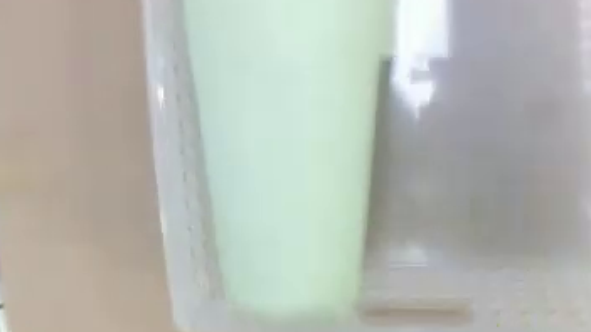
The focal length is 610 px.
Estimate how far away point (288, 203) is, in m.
0.234
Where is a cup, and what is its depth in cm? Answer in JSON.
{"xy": [288, 110], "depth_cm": 21.7}
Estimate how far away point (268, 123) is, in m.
0.220
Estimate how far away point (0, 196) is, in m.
0.372
